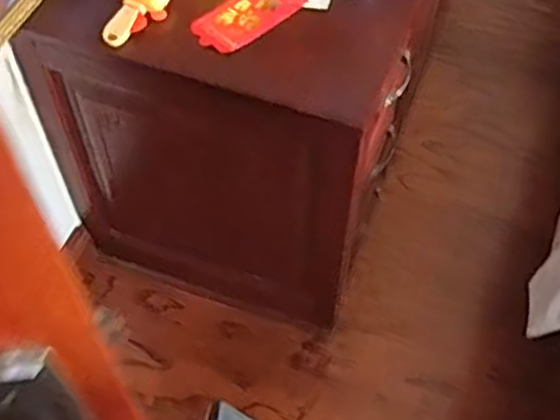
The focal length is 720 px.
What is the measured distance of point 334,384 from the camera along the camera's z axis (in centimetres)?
153.4

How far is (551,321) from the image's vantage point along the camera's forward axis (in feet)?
3.744

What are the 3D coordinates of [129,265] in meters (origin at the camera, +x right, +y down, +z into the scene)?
(-0.343, 0.127, 1.685)

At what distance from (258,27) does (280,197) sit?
288 mm

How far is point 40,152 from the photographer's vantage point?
4.451 ft

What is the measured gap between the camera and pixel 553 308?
113.5 cm

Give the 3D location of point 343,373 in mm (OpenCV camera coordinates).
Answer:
(136, 348, 1541)

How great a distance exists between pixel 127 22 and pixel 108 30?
0.103ft

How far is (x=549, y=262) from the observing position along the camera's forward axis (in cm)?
118.3

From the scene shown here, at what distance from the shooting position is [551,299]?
1.142m

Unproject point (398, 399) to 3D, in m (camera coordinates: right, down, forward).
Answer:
(0.250, 0.396, 1.511)

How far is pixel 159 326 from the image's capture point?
5.494ft

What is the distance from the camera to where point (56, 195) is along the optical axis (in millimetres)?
1470

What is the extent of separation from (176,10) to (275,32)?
0.517 feet

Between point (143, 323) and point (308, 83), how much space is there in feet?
2.736

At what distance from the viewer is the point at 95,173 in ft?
4.848
